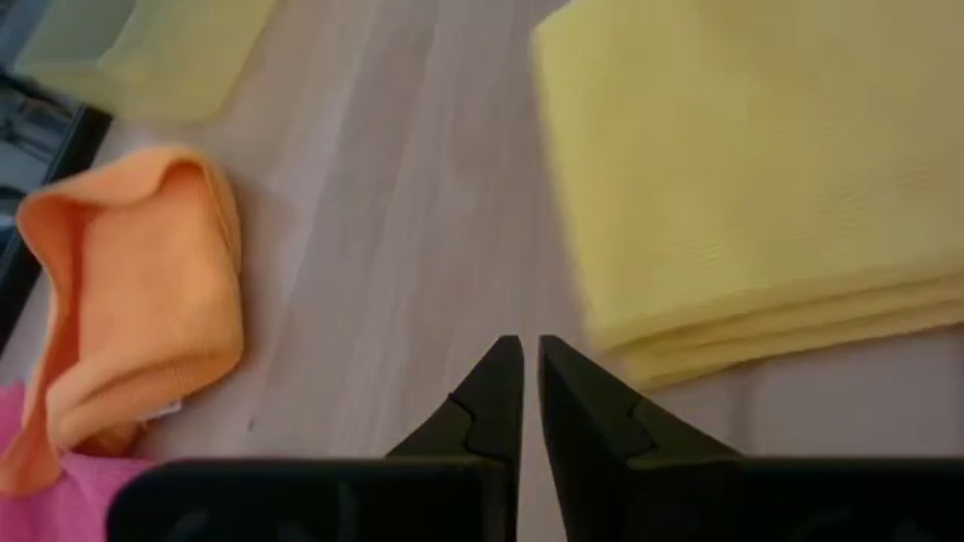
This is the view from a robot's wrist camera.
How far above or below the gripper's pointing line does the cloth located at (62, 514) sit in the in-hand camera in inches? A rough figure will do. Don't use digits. down by five inches
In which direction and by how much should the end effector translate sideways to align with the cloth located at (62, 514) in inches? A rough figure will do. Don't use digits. left by nine inches
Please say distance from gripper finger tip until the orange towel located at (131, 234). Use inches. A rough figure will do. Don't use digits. ten inches
